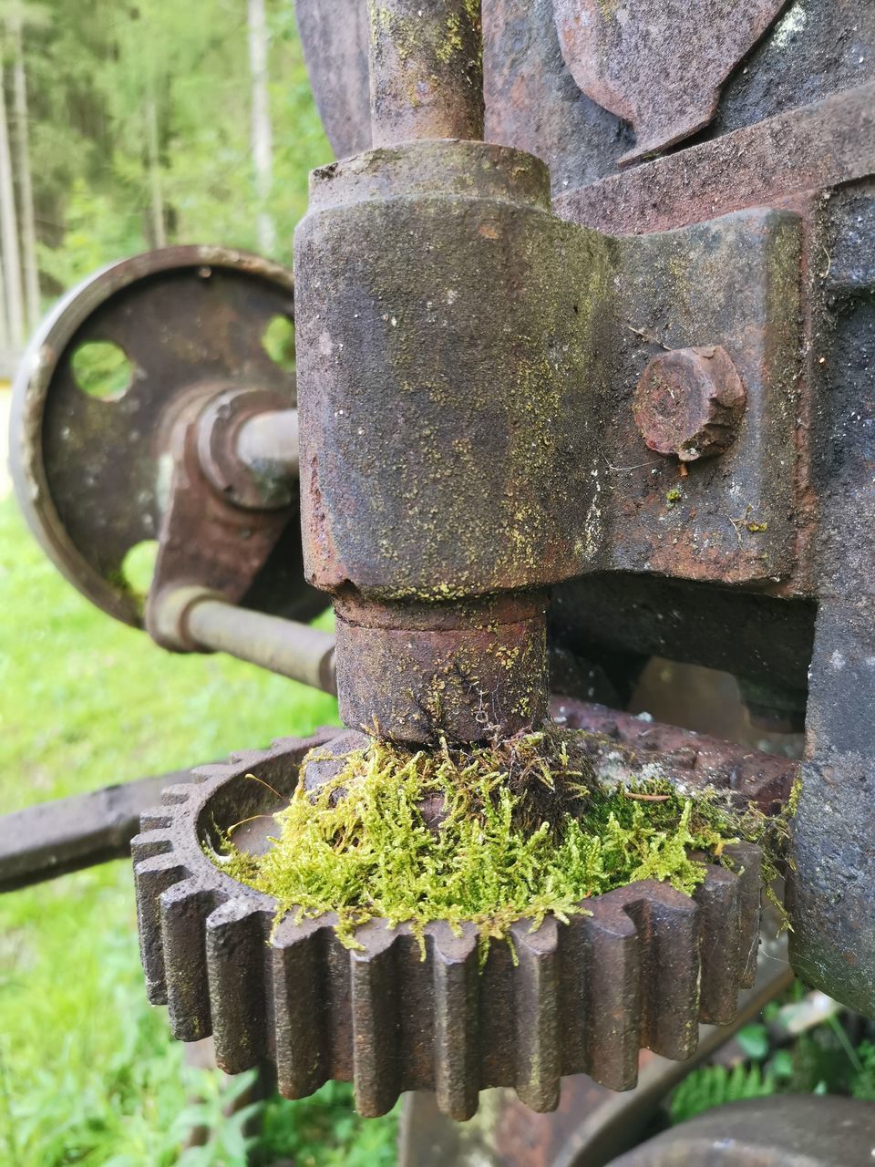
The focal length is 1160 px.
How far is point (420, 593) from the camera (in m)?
0.351
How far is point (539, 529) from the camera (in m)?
0.361
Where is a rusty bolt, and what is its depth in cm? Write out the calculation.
Pixel: (690, 403)
Edge pixels: (658, 453), (724, 348)
Span in the image = √((724 - 658)² + (453 - 348)²) = 124 px
Real span ≈ 3.8 cm
Distance = focal length · real span / span in the image = 1160 · 3.8 / 124 = 35.5 cm
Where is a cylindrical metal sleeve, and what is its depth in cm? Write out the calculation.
Pixel: (446, 374)
Edge pixels: (438, 142), (449, 598)
Span in the image = √((449 - 438)² + (598 - 142)²) = 456 px
Real span ≈ 13.6 cm
Distance = focal length · real span / span in the image = 1160 · 13.6 / 456 = 34.6 cm
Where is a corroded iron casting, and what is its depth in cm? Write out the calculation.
Pixel: (430, 990)
Edge pixels: (141, 934), (734, 995)
Span in the image = √((734 - 141)² + (995 - 934)²) = 596 px
Real span ≈ 17.3 cm
Distance = focal length · real span / span in the image = 1160 · 17.3 / 596 = 33.7 cm
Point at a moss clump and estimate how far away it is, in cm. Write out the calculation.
Pixel: (481, 838)
Edge pixels: (215, 857), (766, 820)
Span in the image = √((766 - 215)² + (857 - 820)²) = 552 px
Real span ≈ 17.2 cm
Distance = focal length · real span / span in the image = 1160 · 17.2 / 552 = 36.1 cm
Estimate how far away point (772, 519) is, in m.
0.365
